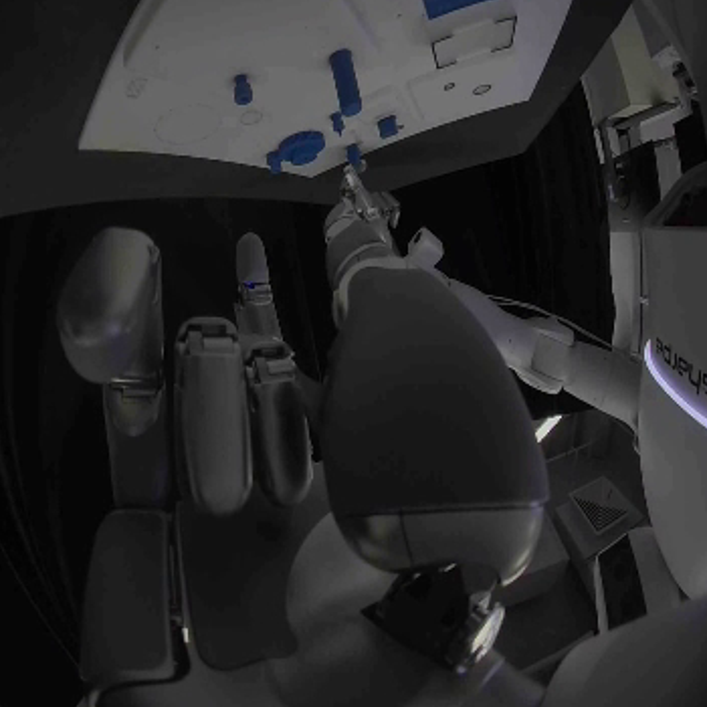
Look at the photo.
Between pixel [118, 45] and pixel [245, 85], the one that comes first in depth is pixel [118, 45].
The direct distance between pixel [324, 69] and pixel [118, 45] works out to 14.6 cm.
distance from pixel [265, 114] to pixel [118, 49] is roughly 15.6 cm
